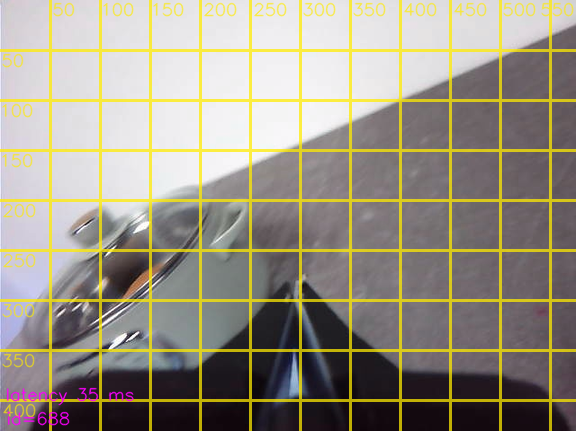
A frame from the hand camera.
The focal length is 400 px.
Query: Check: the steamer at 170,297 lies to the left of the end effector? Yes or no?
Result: Yes
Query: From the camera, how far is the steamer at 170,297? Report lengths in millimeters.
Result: 364
